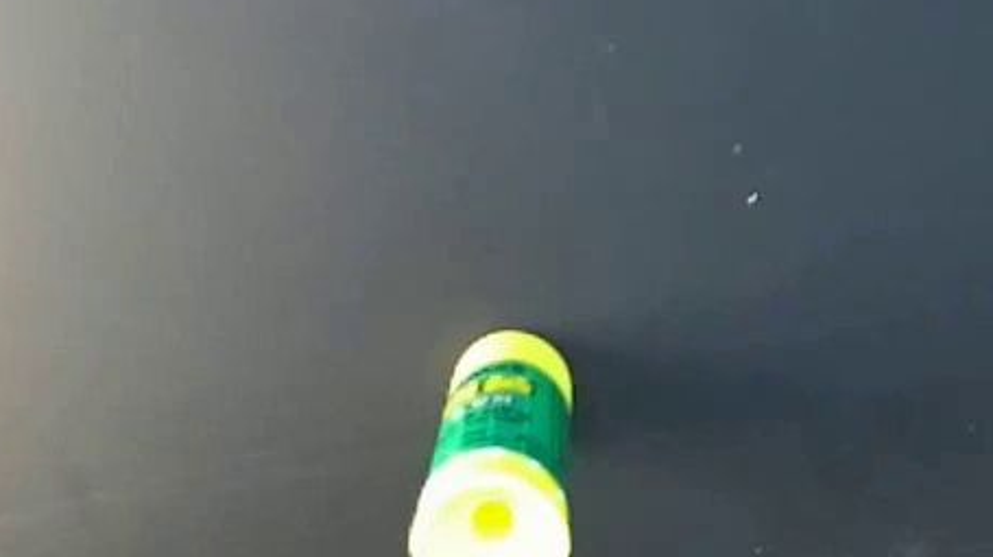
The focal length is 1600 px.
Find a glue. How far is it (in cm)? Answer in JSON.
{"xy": [492, 534], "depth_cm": 31.6}
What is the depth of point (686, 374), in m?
0.42
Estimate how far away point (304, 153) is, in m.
0.40
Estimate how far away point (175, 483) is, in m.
0.43
